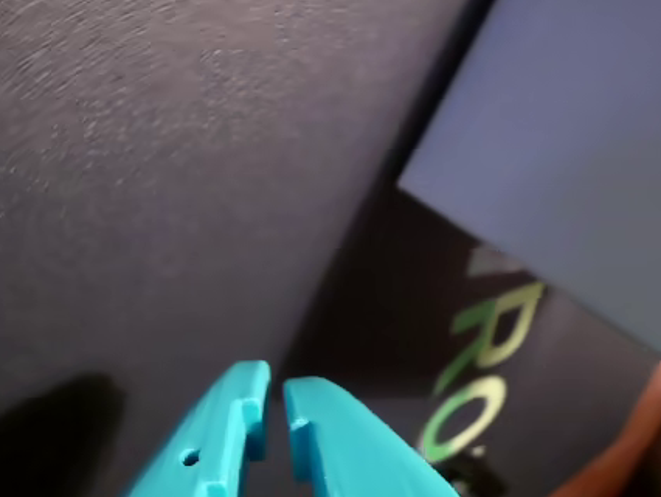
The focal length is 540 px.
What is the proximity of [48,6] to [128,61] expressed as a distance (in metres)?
0.015

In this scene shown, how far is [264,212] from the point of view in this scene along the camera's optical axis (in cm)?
12.3

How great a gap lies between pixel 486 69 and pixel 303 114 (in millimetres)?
47

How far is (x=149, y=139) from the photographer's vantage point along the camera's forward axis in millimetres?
100

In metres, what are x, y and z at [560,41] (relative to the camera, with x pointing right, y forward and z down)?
(0.048, 0.124, -0.044)

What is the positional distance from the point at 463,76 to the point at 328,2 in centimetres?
4.3

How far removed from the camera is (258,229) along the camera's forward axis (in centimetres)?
12.4

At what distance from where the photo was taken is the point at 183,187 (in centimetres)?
10.8

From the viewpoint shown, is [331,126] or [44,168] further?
[331,126]

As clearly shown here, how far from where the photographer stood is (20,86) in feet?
0.274

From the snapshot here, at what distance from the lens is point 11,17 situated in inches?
3.12

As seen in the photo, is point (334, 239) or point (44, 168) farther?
point (334, 239)

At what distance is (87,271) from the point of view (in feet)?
0.336

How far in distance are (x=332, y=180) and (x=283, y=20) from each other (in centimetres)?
3.9

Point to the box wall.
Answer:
[626, 115]

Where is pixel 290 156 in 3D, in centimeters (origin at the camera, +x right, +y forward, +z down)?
(-0.9, 12.1, -2.1)

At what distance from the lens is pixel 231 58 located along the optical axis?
0.340 ft
